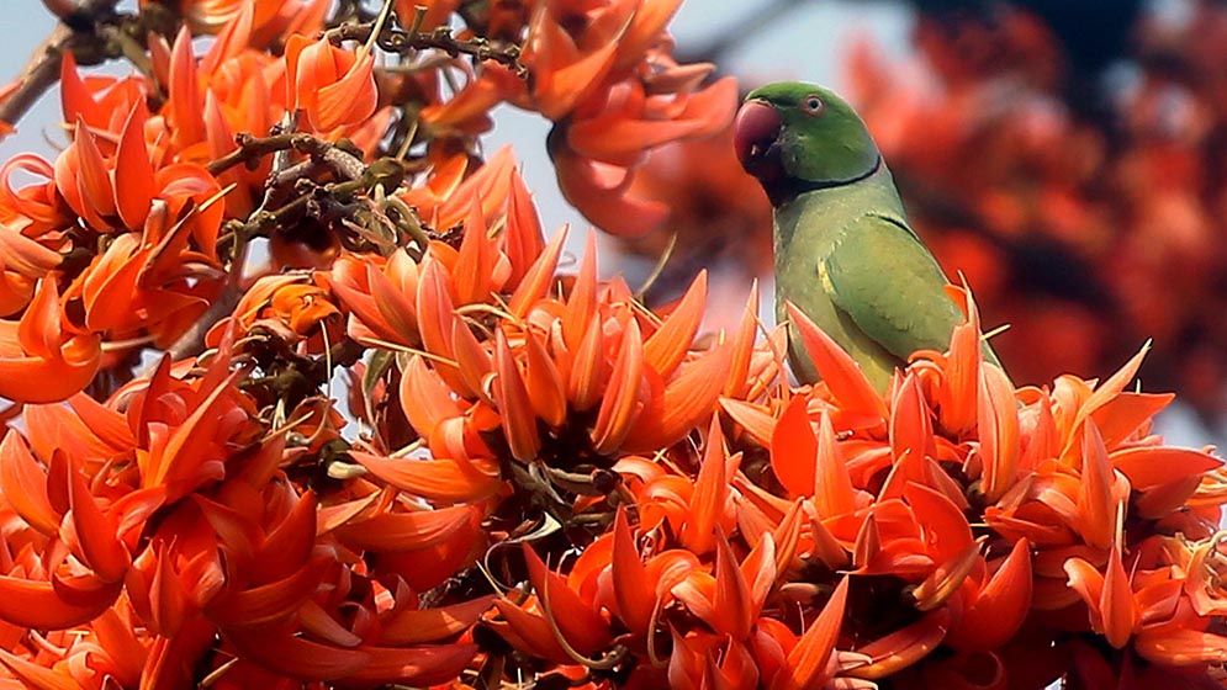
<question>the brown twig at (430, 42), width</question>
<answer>Somewhere near 7 millimetres.</answer>
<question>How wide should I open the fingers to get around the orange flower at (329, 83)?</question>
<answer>My estimate is 30 millimetres.</answer>
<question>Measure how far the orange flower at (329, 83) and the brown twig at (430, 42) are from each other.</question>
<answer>That's roughly 47 millimetres.</answer>
